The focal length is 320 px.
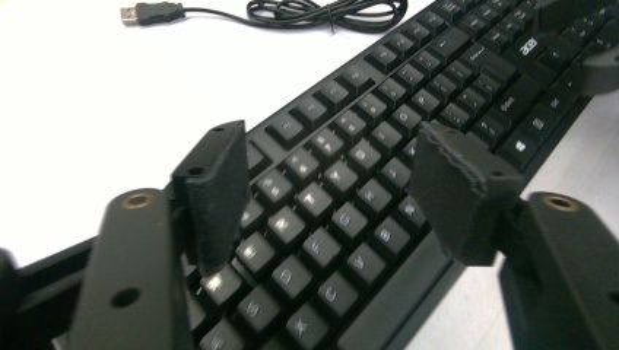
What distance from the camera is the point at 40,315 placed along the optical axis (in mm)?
62

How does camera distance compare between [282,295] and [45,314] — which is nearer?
[45,314]

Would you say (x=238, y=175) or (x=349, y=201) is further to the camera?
(x=349, y=201)

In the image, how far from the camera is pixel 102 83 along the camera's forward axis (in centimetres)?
20.7

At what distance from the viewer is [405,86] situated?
19.7 centimetres

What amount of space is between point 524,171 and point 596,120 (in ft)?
0.311

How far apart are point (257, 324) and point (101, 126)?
152 millimetres

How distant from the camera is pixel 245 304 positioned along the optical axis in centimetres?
13.2

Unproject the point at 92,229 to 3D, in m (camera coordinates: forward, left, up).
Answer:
(0.161, 0.111, -0.028)

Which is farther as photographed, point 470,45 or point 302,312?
point 470,45

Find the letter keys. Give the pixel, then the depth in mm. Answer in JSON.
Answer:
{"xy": [314, 199], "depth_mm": 155}

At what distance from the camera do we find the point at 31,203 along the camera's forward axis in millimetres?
165

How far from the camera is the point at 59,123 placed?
19.0 cm

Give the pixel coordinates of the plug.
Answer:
(149, 12)

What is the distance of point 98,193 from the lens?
0.170 m

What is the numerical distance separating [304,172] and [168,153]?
84 mm

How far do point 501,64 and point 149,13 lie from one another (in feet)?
0.826

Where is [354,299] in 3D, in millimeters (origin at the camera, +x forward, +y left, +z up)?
(136, -19, -54)

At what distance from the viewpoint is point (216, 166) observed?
0.085 m
